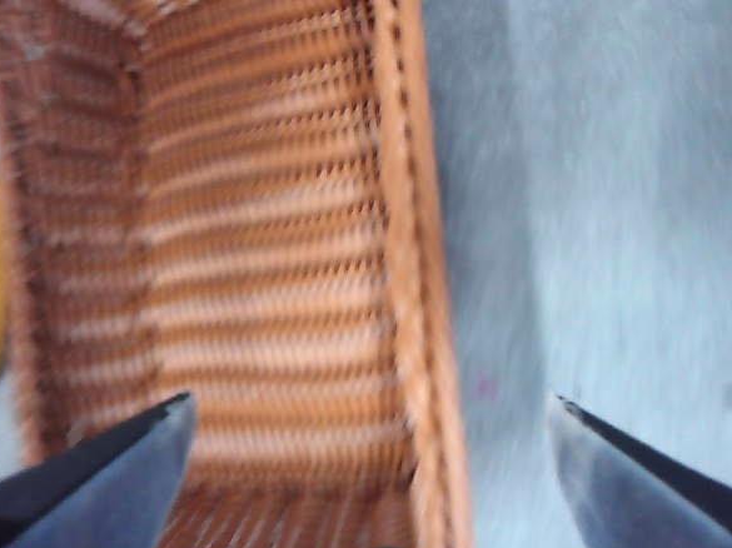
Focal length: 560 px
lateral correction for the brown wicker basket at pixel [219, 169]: Left
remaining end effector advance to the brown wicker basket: 15 centimetres
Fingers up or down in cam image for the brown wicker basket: Up
